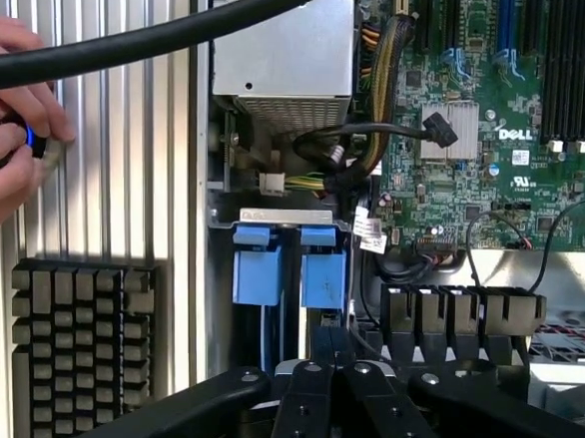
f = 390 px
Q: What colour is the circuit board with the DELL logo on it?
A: Green
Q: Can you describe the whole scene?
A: An opened computer case lies under a black gripper, showing a circuit board, cables, a metal box and two blue plastic parts. To the left is a ridged pale surface with a dark object covered in rows of raised blocks. Someone's hands are holding a small dark object with a blue glow at the left edge.
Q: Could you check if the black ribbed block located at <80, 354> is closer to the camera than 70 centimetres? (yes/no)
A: yes
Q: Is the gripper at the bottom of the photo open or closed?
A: The gripper looks closed, with its jaws together.
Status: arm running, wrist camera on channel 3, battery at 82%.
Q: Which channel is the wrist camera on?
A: The wrist camera is on channel 3.
